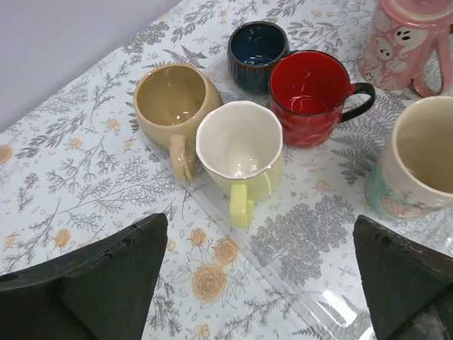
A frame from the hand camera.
**Which side edge of the image, right or left, would the cream patterned mug at (443, 148) reach first if pushed sideways along the shortest route out?
A. left B. right**
B.

**Suppose the yellow mug at (240, 144) is rotated so it points at the cream patterned mug at (443, 148). Does it then point left or right in the camera's view?
A. right B. left**
A.

